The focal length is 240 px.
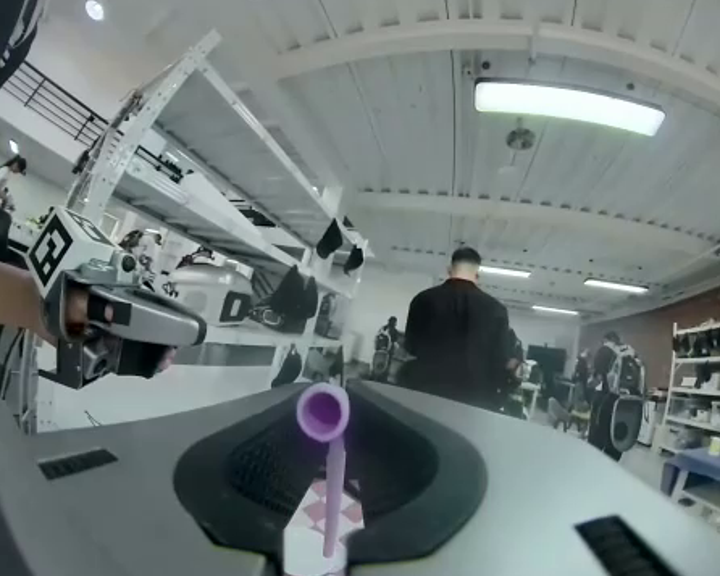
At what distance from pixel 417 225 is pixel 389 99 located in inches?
86.66

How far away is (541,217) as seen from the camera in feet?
7.819

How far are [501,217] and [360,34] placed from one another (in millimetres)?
2358

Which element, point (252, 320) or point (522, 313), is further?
point (522, 313)

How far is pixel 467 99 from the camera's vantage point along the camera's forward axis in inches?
55.08

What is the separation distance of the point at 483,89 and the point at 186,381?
2311 millimetres

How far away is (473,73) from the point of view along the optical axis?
1176 millimetres

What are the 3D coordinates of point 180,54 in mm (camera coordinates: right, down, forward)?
(-1699, -2147, 1308)

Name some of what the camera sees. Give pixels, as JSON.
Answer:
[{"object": "straw", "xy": [333, 476]}]

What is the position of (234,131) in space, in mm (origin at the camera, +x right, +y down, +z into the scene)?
(-536, -658, 832)

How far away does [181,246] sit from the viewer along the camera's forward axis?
4360 mm

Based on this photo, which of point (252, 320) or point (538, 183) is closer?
point (252, 320)

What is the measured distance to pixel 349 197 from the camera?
294.0 centimetres

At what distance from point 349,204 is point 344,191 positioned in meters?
0.303

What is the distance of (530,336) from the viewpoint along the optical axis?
5.184 metres

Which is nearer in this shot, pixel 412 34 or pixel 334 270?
pixel 412 34

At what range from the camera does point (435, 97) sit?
146.6cm

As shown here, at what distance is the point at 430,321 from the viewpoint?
4.006 ft
